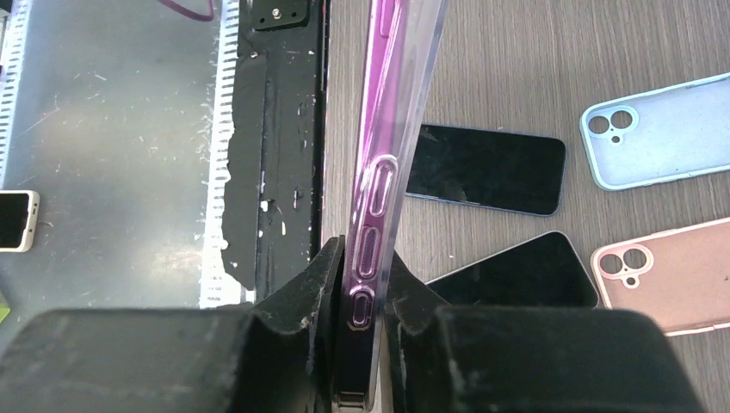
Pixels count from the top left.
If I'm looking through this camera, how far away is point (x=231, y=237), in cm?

40.1cm

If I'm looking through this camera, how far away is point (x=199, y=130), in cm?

43.4cm

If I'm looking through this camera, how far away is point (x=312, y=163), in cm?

39.1cm

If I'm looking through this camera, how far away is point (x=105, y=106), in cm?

48.0cm

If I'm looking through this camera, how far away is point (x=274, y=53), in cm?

42.2cm

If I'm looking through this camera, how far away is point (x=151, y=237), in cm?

42.9cm

